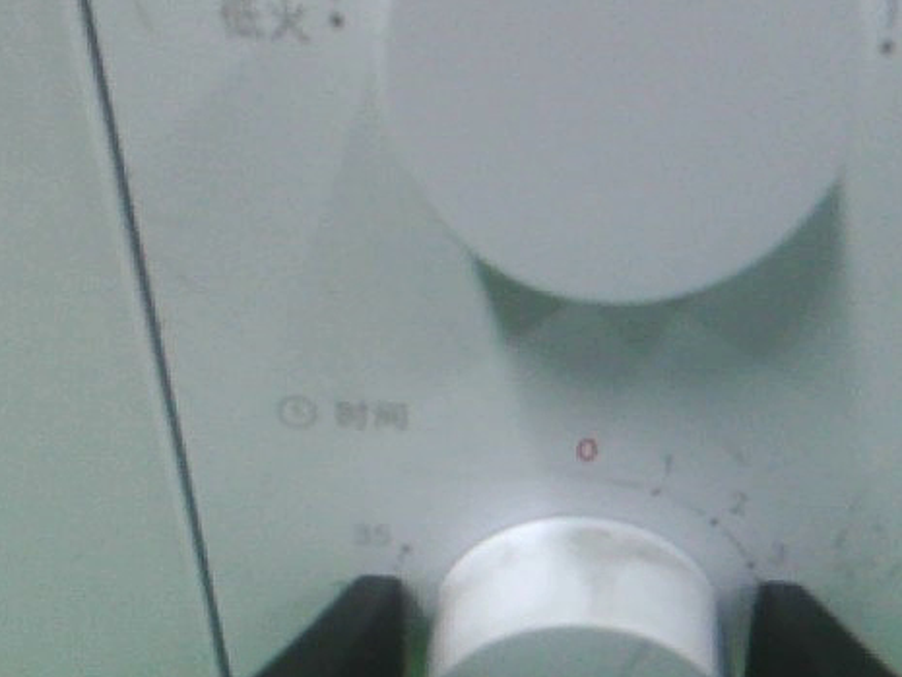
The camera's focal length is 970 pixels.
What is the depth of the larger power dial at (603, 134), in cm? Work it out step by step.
Actual size ≈ 3.5 cm
Edge pixels: (388, 134), (844, 134)
Apparent size = 844 - 388 = 456 px
Depth = focal length × actual size / apparent size = 970 × 3.5 / 456 = 7.4 cm
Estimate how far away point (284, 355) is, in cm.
10.3
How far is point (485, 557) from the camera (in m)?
0.113
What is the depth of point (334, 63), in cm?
8.6
